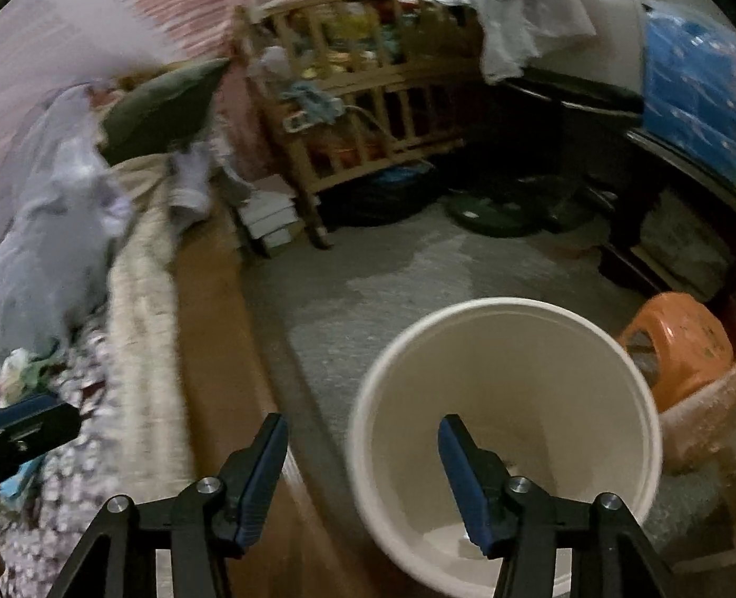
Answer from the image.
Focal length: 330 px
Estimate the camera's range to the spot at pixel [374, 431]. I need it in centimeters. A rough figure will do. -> 25 cm
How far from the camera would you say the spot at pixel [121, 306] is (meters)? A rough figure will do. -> 0.23 m
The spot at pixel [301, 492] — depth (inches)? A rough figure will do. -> 5 in
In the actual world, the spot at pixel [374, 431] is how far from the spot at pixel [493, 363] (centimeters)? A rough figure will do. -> 16 cm
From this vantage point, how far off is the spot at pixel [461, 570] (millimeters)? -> 157 mm
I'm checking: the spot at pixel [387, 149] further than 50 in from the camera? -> nope
